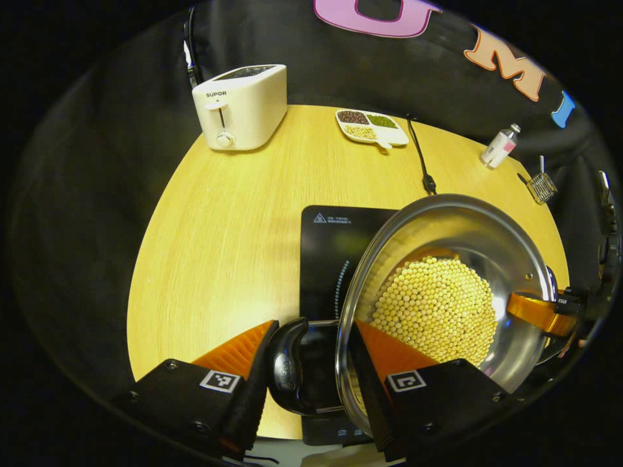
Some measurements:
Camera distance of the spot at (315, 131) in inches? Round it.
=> 15
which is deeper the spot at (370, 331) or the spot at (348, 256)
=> spot at (348, 256)
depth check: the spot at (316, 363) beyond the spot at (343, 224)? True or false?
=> false
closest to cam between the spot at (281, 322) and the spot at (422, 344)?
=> spot at (422, 344)
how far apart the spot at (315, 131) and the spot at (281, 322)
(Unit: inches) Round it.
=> 16
